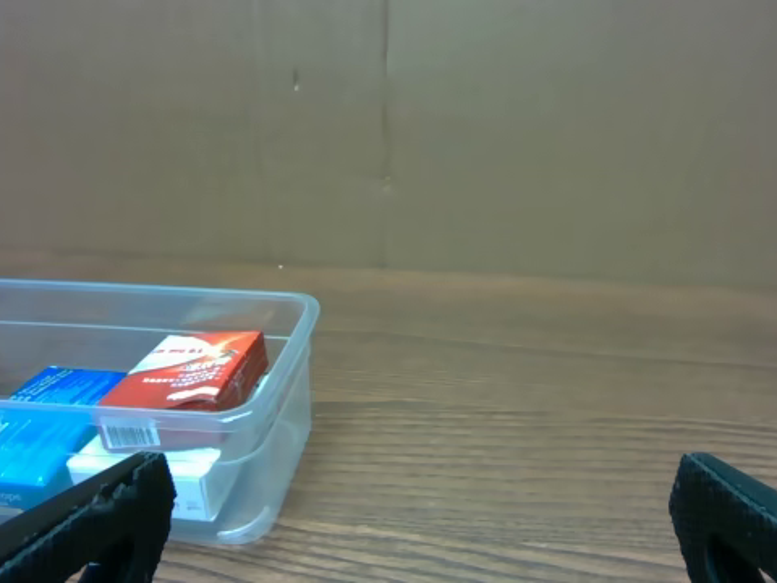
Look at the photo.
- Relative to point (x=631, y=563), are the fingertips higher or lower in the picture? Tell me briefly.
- In the picture, the fingertips appear higher than point (x=631, y=563).
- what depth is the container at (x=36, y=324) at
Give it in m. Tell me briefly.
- About 0.383 meters from the camera.
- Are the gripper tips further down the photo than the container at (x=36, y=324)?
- Yes.
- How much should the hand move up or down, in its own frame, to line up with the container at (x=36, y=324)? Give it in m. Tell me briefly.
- Move 0.112 meters down.
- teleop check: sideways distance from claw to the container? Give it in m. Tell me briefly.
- Just about 0.280 meters to the left.
